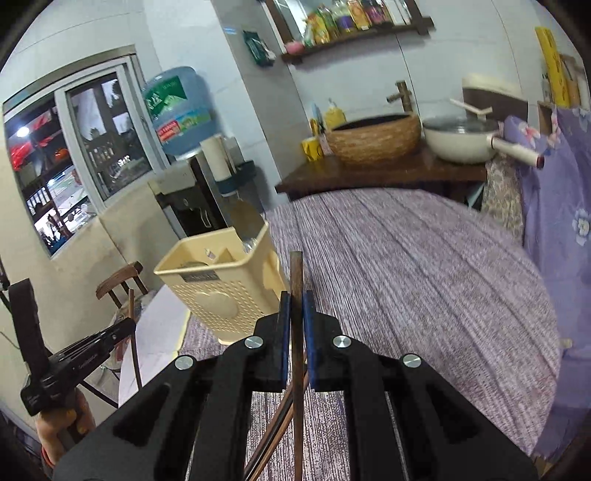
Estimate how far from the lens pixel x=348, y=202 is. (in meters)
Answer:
It's 0.56 meters away.
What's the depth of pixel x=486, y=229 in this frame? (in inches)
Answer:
It's about 12 inches away.
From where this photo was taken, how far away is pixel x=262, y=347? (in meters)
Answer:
About 0.07 meters.
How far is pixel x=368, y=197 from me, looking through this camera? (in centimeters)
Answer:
About 54 centimeters from the camera.
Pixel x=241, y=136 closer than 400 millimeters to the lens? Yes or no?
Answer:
No
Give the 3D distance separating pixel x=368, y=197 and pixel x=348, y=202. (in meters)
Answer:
Looks like 0.05 meters.
